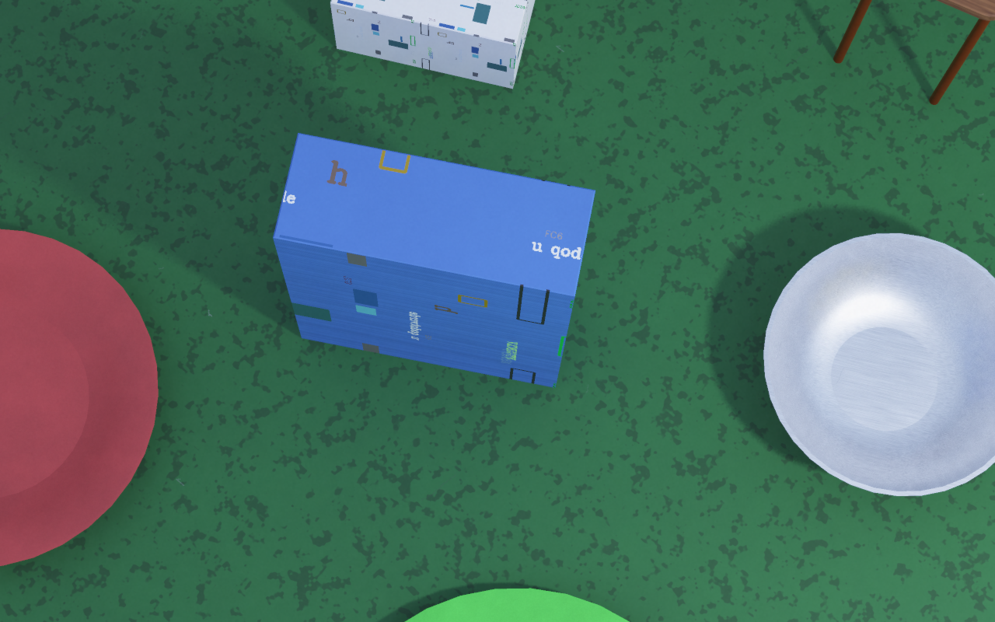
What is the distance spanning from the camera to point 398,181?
3.685ft

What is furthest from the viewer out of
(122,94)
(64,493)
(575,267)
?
(122,94)

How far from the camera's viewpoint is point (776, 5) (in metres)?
1.40

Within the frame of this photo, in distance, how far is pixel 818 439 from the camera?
1.30m

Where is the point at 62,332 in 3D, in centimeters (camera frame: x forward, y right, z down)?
(131.9, -28.7, 1.4)

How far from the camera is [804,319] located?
4.324 ft

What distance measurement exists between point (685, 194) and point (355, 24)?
25.1 centimetres

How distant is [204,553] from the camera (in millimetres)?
1286

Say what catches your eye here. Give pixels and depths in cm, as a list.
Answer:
- bowl (888, 364): 132.6 cm

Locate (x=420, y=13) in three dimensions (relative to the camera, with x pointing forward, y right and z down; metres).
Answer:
(1.307, -0.050, -0.195)

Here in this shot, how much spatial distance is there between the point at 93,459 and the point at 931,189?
59.0 cm

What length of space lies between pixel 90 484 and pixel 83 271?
14.1 centimetres

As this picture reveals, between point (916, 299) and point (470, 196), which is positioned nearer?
point (470, 196)

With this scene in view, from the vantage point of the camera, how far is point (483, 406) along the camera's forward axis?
1.32m

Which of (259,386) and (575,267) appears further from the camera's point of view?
(259,386)

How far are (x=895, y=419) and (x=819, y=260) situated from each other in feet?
0.39

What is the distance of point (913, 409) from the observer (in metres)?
1.32

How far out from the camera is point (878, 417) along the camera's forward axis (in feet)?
4.32
